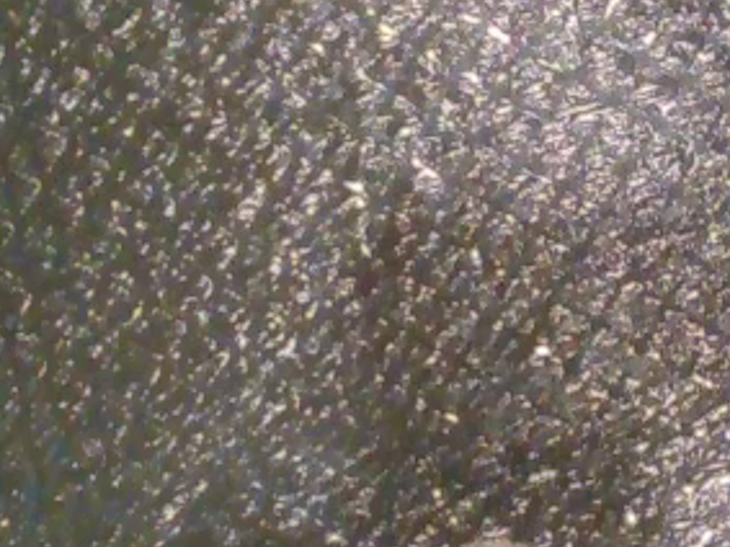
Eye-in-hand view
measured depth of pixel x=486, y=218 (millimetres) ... 281
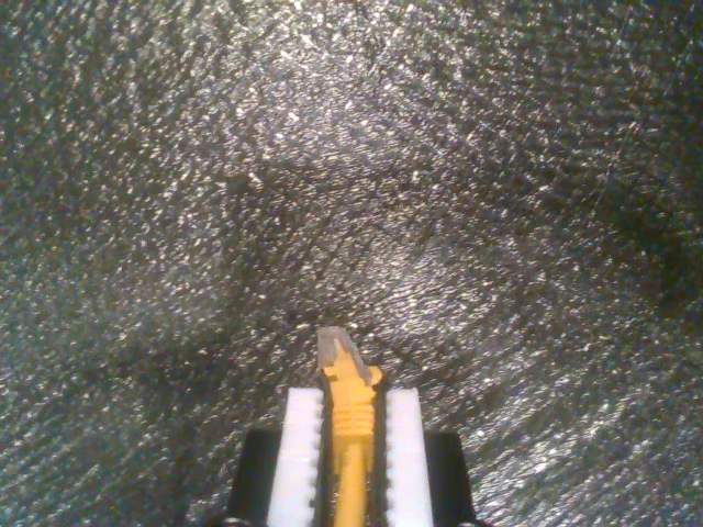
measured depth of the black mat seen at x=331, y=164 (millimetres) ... 254
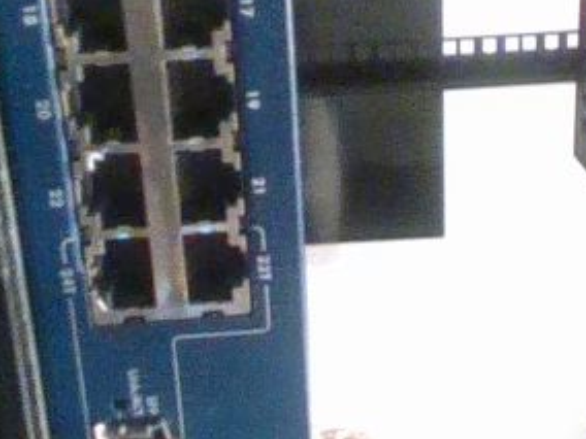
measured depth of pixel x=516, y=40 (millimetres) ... 852
